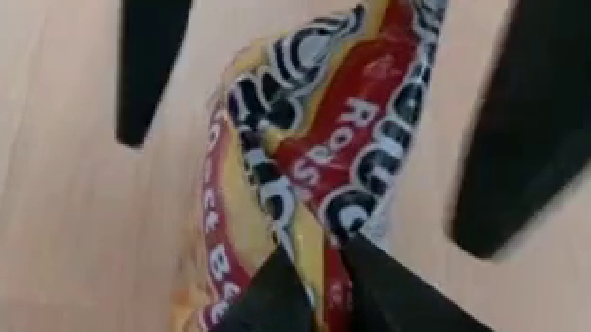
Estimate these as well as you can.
Question: i need the depth for point (x=565, y=38)
1. 19.8 centimeters
2. 10.0 centimeters
3. 14.1 centimeters
4. 27.8 centimeters
Answer: 2

Question: point (x=171, y=228) vs point (x=228, y=31), which is further away
1. point (x=228, y=31)
2. point (x=171, y=228)
Answer: 1

Question: Can you tell how far point (x=576, y=315) is from the camera?
1. 37.7 centimeters
2. 20.6 centimeters
3. 11.3 centimeters
4. 6.2 centimeters
Answer: 2

